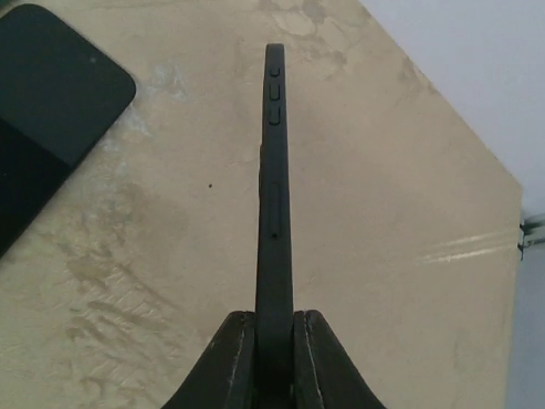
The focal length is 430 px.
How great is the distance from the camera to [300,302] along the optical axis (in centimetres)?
27.5

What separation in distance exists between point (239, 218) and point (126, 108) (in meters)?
0.091

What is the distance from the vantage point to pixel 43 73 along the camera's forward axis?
209 mm

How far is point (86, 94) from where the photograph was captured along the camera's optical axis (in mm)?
219

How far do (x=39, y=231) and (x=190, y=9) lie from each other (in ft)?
0.580

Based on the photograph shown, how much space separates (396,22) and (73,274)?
1.208 feet

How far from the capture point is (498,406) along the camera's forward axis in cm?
36.6

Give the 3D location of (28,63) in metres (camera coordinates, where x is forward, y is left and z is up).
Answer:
(0.206, 0.119, 0.069)

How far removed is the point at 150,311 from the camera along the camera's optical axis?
22.0cm

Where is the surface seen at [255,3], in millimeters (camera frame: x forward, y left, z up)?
(325, 13, 154)

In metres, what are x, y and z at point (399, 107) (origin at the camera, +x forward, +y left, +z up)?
(0.400, -0.119, 0.090)

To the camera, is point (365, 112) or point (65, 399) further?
point (365, 112)

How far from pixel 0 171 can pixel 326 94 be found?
23.8cm

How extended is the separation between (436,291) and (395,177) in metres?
0.100

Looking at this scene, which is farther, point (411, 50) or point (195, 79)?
point (411, 50)

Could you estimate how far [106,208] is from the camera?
221 millimetres

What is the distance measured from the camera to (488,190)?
45.6 centimetres

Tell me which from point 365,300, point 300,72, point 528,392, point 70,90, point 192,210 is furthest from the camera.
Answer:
point 528,392

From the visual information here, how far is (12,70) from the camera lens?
0.201m

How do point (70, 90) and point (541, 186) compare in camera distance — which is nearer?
point (70, 90)

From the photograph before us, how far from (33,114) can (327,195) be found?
7.64 inches

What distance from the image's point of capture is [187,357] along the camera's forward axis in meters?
0.225

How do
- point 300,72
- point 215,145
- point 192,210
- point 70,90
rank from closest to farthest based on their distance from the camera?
point 70,90
point 192,210
point 215,145
point 300,72
